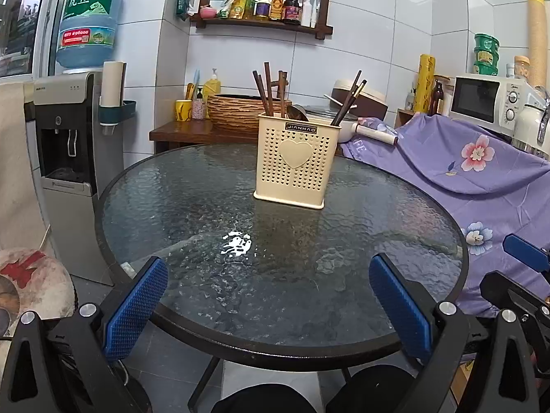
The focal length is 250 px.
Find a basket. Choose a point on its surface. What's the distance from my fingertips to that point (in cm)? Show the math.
Where the fingertips would meet: at (268, 249), depth ≈ 13.1 cm
Basket: at (295, 151), depth ≈ 42.8 cm
Forward = object depth − fingertip depth = 42.8 − 13.1 = 29.7 cm
Right of the fingertips ≈ 4.5 cm
Down from the fingertips ≈ -9.1 cm
Distance = √(forward² + right² + down²) = √(29.7² + 4.5² + (-9.1)²) = 31.4 cm
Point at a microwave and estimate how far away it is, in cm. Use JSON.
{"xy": [478, 105], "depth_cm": 79.8}
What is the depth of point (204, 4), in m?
1.104
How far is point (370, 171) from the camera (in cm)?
73.7
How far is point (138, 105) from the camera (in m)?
0.948
